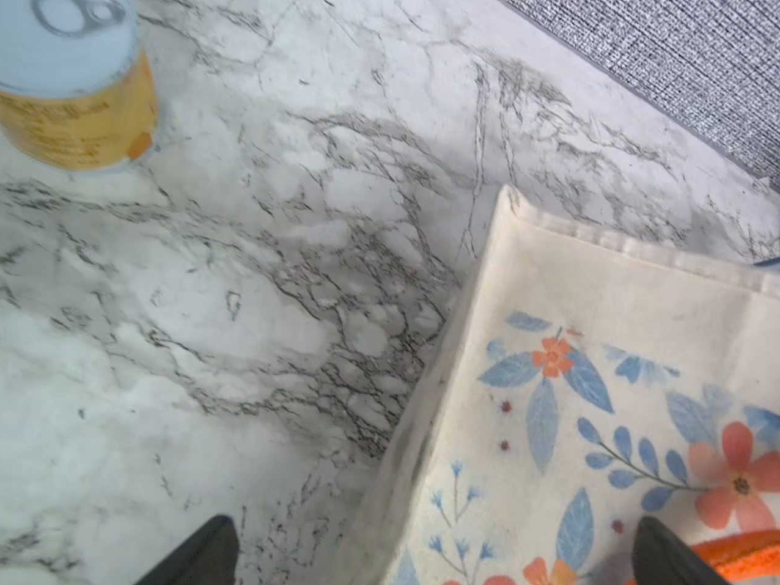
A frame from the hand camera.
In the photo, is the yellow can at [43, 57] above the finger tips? yes
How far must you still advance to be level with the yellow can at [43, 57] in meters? 0.133
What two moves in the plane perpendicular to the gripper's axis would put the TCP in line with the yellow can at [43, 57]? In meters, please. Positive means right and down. [-0.158, -0.097]
